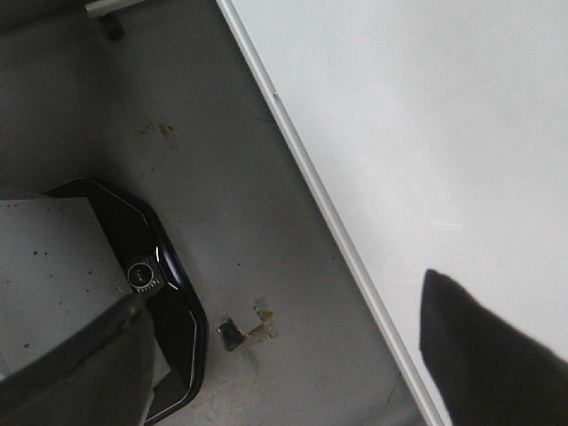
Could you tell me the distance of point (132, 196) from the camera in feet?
3.35

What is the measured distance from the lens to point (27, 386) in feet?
0.23

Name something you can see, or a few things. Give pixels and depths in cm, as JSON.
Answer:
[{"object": "grey floor", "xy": [232, 177], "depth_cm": 108.8}]

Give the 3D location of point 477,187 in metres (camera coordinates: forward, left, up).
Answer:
(0.315, -0.140, 0.011)

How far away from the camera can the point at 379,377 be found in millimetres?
1041

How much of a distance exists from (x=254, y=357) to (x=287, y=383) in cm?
9.9

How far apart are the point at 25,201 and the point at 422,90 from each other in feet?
1.96

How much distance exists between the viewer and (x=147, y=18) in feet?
3.69

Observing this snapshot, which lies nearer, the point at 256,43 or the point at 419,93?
the point at 419,93

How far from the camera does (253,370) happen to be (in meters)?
1.01

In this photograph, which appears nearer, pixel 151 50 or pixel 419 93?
pixel 419 93

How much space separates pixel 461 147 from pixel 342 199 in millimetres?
120

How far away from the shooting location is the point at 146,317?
4.33 inches

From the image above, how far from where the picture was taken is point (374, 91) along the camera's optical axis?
354 millimetres

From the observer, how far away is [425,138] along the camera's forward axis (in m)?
0.33

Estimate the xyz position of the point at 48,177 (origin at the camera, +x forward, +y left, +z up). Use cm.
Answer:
(102.0, 53.9, 5.7)

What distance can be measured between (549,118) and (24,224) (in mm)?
647

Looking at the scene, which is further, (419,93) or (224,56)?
(224,56)
